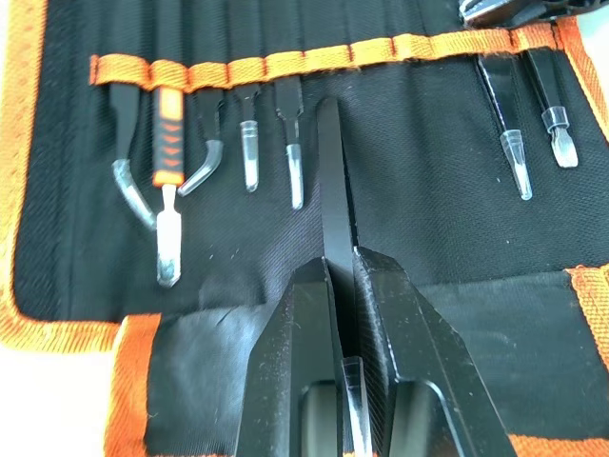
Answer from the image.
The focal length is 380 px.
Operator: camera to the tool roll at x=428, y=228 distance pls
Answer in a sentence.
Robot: It's roughly 12.2 centimetres from the lens.
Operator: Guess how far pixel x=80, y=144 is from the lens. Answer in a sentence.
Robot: I'd estimate 12.9 centimetres.
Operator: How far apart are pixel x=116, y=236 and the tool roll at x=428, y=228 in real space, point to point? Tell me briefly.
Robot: Somewhere around 10.1 centimetres.
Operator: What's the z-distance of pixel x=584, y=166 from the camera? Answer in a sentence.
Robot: Its depth is about 12.8 centimetres.
